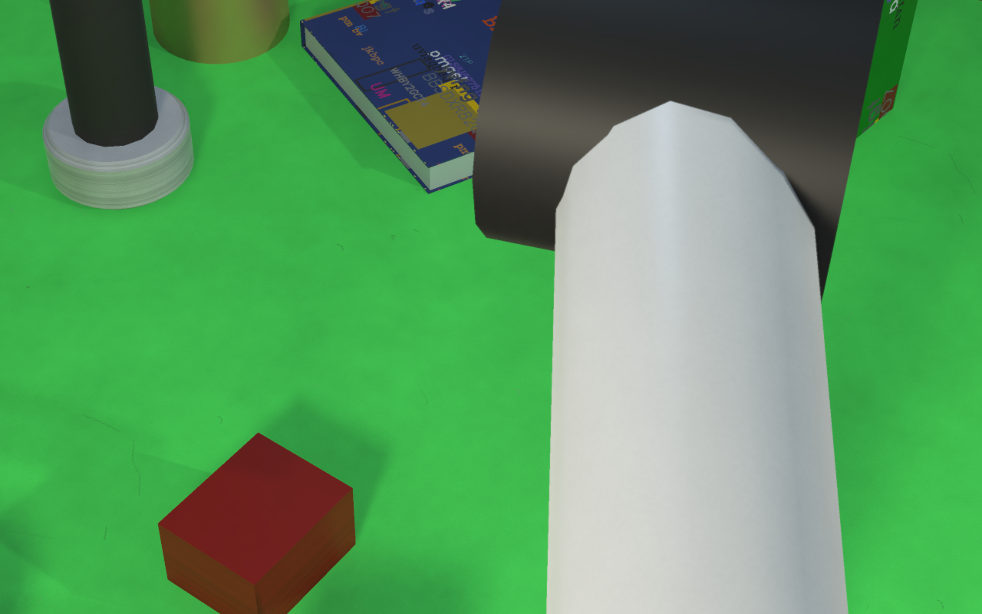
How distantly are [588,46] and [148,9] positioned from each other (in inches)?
33.72

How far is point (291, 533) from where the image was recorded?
0.772 metres

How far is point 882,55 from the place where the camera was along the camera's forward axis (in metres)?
1.015

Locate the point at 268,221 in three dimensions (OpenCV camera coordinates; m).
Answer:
(-0.125, -0.048, 0.984)

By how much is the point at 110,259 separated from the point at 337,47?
0.686 feet

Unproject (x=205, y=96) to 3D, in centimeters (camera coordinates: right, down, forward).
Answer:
(-17.5, -12.9, 106.5)

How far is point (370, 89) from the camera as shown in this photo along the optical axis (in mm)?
1040

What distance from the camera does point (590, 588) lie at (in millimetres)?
270

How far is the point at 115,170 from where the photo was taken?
3.164 ft

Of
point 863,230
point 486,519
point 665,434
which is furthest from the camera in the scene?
point 863,230

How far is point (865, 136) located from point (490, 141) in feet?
2.496

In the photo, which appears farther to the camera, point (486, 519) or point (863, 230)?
point (863, 230)

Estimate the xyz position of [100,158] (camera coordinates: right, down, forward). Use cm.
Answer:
(-21.6, -8.2, 96.6)

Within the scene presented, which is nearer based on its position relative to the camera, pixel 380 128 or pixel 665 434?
pixel 665 434

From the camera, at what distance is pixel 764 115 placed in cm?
31.5

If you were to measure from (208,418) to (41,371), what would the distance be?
95 mm

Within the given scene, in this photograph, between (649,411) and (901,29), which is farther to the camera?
(901,29)

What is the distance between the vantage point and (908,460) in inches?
34.07

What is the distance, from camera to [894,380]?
905 millimetres

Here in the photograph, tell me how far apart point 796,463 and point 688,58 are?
0.082m

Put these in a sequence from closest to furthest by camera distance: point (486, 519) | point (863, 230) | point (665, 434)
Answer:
point (665, 434), point (486, 519), point (863, 230)

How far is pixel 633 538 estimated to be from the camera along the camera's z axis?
26.9 cm

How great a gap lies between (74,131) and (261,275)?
139mm
